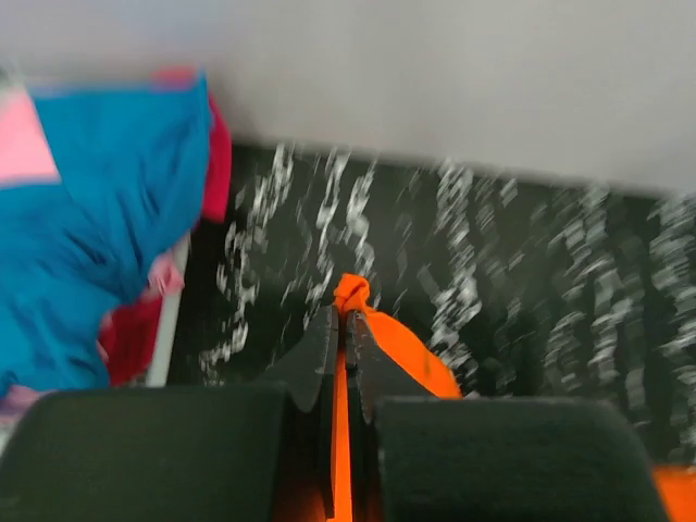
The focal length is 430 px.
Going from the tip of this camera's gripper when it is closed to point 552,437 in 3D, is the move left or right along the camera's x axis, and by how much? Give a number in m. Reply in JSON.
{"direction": "right", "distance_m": 0.017}

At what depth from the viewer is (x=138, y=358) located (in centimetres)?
44.3

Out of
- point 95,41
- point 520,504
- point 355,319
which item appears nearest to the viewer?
point 520,504

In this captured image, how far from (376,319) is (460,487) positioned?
92 mm

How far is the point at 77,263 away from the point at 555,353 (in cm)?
53.8

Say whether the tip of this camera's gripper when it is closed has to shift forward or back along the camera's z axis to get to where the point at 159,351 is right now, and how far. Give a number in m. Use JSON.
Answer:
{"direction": "forward", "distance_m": 0.231}

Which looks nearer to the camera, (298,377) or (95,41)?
(298,377)

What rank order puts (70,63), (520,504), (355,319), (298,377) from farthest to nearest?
(70,63) > (355,319) > (298,377) > (520,504)

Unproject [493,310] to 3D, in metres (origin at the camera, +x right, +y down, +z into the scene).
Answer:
(0.185, 0.059, 0.546)

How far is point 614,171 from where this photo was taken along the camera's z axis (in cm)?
58.7

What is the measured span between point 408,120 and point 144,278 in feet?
1.11

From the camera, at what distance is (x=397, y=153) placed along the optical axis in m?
0.58

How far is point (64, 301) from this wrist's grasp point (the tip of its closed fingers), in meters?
0.29

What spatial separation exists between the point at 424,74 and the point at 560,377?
15.79 inches

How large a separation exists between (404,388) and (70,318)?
34.7 centimetres

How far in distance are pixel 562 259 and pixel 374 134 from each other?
1.013 ft

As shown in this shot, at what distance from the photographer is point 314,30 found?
0.38 m

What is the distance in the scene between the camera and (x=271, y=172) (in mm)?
555

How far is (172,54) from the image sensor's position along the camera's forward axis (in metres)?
0.42

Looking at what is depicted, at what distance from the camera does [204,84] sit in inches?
15.77

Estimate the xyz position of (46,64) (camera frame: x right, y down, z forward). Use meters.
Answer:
(-0.319, -0.211, 0.441)

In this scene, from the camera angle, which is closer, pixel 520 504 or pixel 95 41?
pixel 520 504

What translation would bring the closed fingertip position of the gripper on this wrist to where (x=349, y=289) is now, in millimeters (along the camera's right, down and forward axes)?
(2, -11, 1)

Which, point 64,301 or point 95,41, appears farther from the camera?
point 95,41

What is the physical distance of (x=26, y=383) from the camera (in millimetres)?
391

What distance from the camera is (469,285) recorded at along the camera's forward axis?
1.807 feet

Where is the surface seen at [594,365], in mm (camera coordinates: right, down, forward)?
(317, 131, 544)
